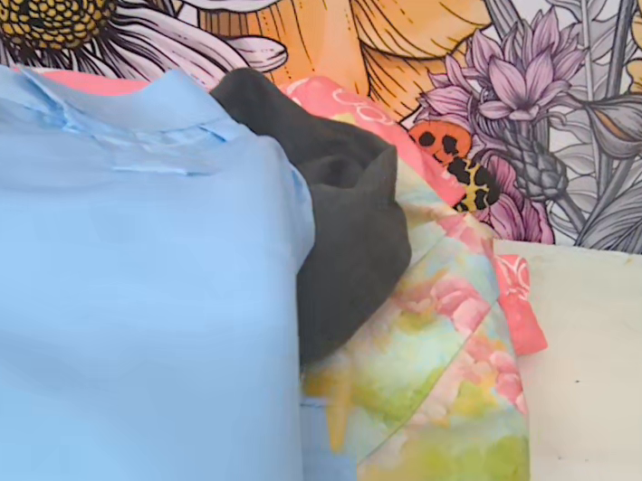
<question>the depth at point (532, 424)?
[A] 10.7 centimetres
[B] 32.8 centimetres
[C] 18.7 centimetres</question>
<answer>B</answer>
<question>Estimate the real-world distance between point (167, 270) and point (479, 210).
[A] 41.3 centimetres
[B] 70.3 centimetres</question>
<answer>A</answer>
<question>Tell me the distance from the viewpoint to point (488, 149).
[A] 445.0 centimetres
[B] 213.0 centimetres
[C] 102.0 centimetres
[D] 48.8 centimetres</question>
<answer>D</answer>
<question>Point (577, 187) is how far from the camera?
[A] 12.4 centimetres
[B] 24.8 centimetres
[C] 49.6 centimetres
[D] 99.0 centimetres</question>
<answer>C</answer>
